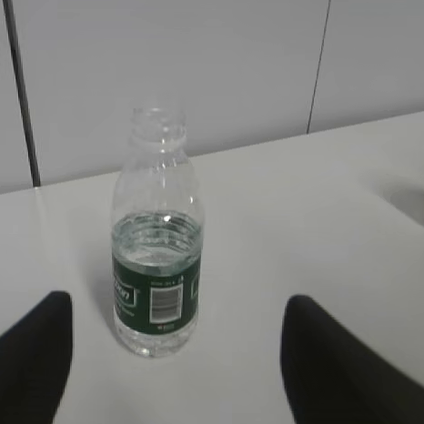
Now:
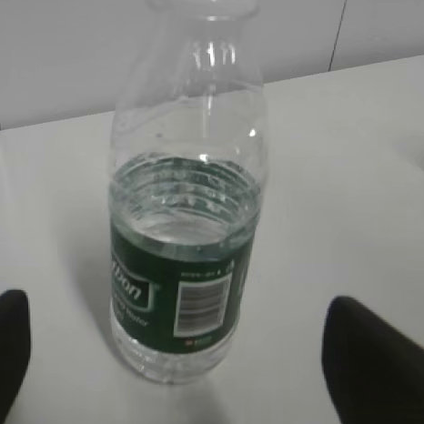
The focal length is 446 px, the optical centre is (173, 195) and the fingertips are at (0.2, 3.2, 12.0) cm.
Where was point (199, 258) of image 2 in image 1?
[160, 274]
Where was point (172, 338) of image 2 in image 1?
[149, 324]
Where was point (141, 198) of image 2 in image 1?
[129, 240]
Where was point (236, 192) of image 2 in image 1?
[184, 233]
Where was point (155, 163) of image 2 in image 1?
[135, 220]
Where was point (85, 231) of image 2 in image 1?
[96, 256]
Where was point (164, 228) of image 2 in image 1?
[141, 256]
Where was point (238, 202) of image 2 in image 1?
[186, 239]
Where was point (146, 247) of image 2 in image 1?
[130, 267]
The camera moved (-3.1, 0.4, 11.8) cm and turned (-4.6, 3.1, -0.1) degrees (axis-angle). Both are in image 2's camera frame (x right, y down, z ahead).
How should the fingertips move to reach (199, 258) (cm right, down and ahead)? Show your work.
Match in image 1: (160, 274)
Lens distortion: small
With the camera's turn undone = (160, 274) rotated by (4.6, -3.1, 0.1) degrees = (136, 238)
Shift in x = 136 − 199 = -63 px
Pixels from centre = 136 − 173 = -37 px
Depth = (focal length × move right − pixels from centre × move ahead) ÷ shift = (446 × (-3.1) − (-37) × 11.8) ÷ (-63) = (-1382.6 − (-436.6)) ÷ (-63) = -946 ÷ (-63) = 15.0 cm
Right of the camera = (x − centre x) × depth ÷ focal length = (199 − 173) × 15.0 ÷ 446 = 0.9 cm
Down from the camera = (y − centre y) × depth ÷ focal length = (258 − 195) × 15.0 ÷ 446 = 2.1 cm
Offset = (right, down, depth) − fingertips = (0.9, 2.1, 15.0) − (0.2, 3.2, 12.0) = (0.7, -1.1, 3.0) cm
Would closing now pinch that exact spot? no
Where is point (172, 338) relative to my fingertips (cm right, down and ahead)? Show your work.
Match in image 1: (149, 324)
Lens distortion: small
With the camera's turn undone = (149, 324) rotated by (4.6, -3.1, 0.1) degrees = (125, 286)
Shift in y = 286 − 338 = -52 px
Pixels from centre = 286 − 195 = 91 px
Depth = (focal length × move down − pixels from centre × move ahead) ÷ shift = (446 × 0.4 − 91 × 11.8) ÷ (-52) = (178.4 − 1073.8) ÷ (-52) = -895.4 ÷ (-52) = 17.2 cm
Right of the camera = (x − centre x) × depth ÷ focal length = (172 − 173) × 17.2 ÷ 446 = 0.0 cm
Down from the camera = (y − centre y) × depth ÷ focal length = (338 − 195) × 17.2 ÷ 446 = 5.5 cm
Offset = (right, down, depth) − fingertips = (0.0, 5.5, 17.2) − (0.2, 3.2, 12.0) = (-0.2, 2.3, 5.2) cm
Would closing now pinch that exact spot? no
